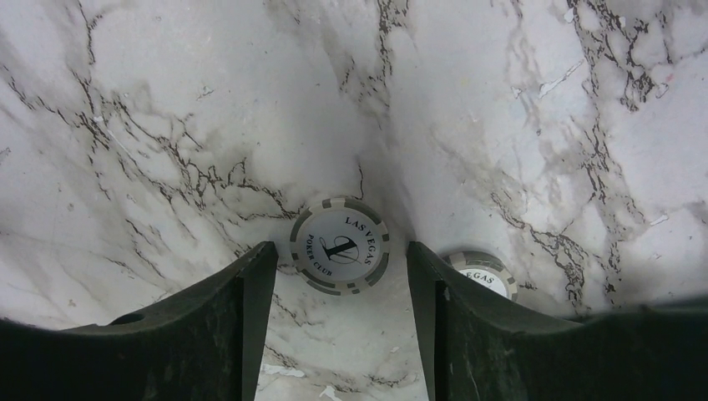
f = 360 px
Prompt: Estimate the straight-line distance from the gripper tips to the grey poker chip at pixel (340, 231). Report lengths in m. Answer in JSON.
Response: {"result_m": 0.007}

